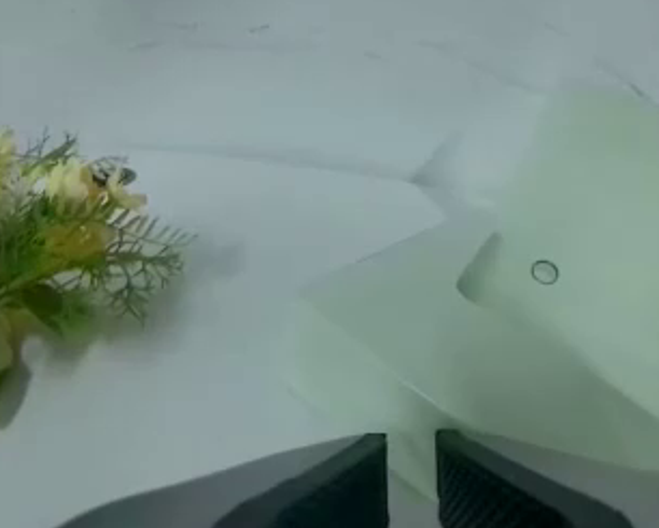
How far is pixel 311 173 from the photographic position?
18.19 inches

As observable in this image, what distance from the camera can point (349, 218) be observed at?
35.4 centimetres

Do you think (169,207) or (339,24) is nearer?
(169,207)

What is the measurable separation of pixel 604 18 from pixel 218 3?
24.43 inches

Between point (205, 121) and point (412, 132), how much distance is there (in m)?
0.306

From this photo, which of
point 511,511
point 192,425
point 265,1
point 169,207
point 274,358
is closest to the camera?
point 511,511

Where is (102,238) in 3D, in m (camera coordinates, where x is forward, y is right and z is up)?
(0.171, -0.127, 0.014)

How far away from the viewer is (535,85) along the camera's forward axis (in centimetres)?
43.3

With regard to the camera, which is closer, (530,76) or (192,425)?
(192,425)

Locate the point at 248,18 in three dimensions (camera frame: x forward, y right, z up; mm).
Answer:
(370, -118, 315)

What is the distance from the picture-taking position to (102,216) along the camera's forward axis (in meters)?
0.167

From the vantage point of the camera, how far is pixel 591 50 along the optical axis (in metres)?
0.391

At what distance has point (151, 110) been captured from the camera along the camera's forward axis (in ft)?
1.390

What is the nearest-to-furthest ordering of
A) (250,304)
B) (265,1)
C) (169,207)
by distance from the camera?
1. (250,304)
2. (169,207)
3. (265,1)

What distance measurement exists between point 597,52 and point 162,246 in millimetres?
716

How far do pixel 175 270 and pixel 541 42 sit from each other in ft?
1.960

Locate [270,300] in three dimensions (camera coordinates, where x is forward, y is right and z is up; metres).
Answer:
(0.227, -0.041, -0.025)

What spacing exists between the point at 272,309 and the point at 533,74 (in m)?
0.544

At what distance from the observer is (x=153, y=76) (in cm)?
39.8

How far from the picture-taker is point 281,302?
0.226 metres

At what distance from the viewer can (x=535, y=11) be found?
1.195 feet

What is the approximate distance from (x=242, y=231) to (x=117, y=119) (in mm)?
315

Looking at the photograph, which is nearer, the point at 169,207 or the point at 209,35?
the point at 169,207
